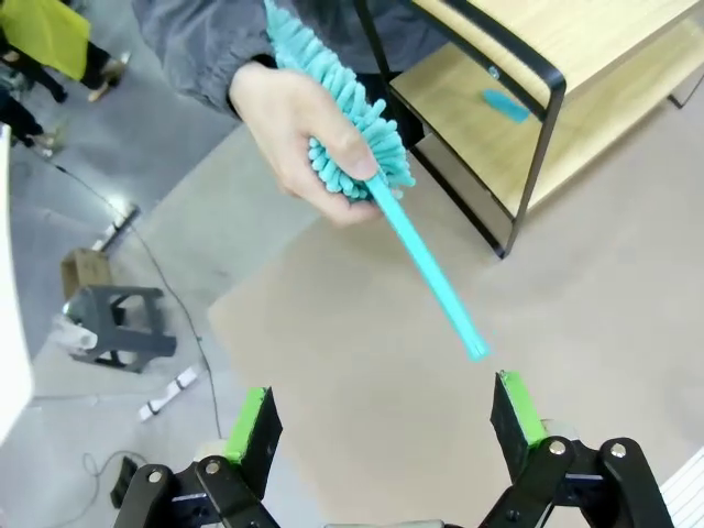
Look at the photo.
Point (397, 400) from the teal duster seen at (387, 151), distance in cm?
33.5 centimetres.
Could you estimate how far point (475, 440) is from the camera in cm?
46.0 centimetres.
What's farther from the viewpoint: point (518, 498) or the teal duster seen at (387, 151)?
The teal duster seen at (387, 151).
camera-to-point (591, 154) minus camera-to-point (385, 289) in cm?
-20.2 centimetres.
